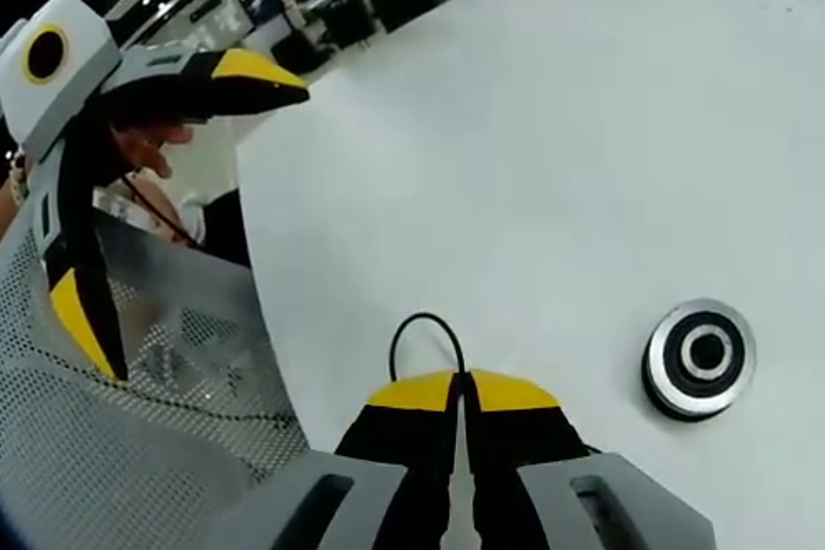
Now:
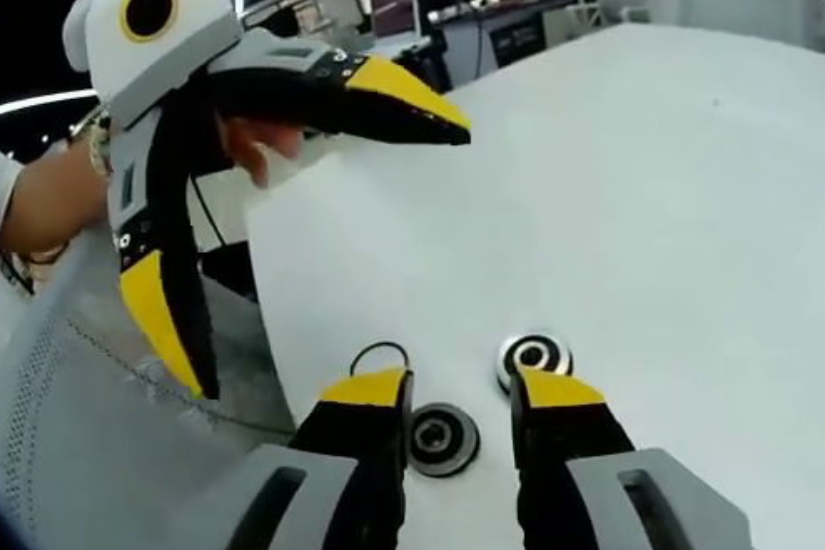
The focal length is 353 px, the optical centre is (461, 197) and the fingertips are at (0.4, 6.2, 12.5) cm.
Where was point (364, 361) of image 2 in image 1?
[404, 350]
